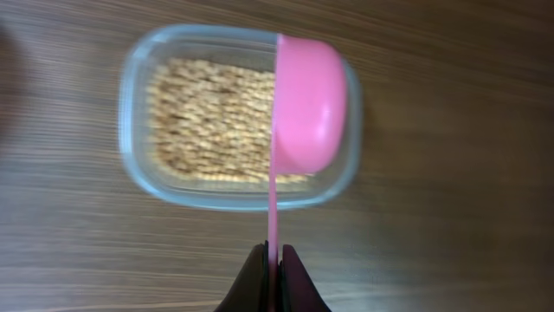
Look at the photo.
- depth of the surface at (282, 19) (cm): 26.6
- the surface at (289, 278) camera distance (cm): 6.9
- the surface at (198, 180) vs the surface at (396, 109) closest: surface at (198, 180)
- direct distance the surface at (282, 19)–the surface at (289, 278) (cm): 25.4
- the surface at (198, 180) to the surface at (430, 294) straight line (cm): 29.3
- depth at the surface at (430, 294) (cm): 31.4
